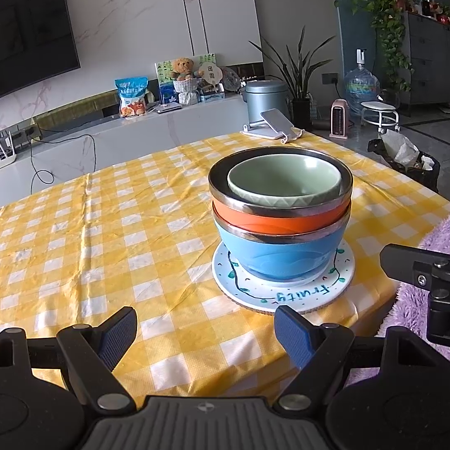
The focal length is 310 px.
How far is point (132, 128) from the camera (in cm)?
159.7
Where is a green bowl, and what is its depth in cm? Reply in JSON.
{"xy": [285, 181], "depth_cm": 29.0}
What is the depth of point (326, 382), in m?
0.067
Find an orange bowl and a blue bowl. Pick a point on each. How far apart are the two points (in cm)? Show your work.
Orange bowl: pixel (250, 222), depth ≈ 23.0 cm
Blue bowl: pixel (276, 258), depth ≈ 24.3 cm
Gap across the image ≈ 3.6 cm
Depth gap = 24.3 − 23.0 = 1.3 cm
Straight-line distance = √(gap across the image² + depth gap²) = √(3.6² + 1.3²) = 3.8 cm
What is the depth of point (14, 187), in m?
1.487
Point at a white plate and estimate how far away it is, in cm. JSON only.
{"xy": [260, 295], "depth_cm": 27.7}
